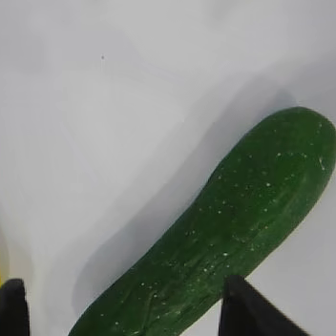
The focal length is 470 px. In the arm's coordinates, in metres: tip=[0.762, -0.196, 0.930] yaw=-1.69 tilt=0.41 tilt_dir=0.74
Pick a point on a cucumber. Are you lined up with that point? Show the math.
Cucumber: pixel (218, 239)
Spot straight below the gripper: (187, 231)
Error right in the image ≈ 0.015 m
Error up in the image ≈ -0.002 m
Image right, in the arm's axes = (cos(yaw), sin(yaw)) = (cos(-1.69), sin(-1.69)) = (-0.119, -0.993)
Image up, in the arm's axes = (-sin(yaw), cos(yaw)) = (0.993, -0.119)
Move = error right × image right + error up × image up = 0.015 × (-0.119, -0.993) + (-0.002) × (0.993, -0.119) = (-0.004, -0.015) m
Goal = tip + move = (0.762, -0.196) + (-0.004, -0.015) = (0.758, -0.211) m
Distance to move = √((-0.004)² + (-0.015)²) = 0.016 m
Lined up (within 0.02 m)? 0.016 < 0.02, so yes
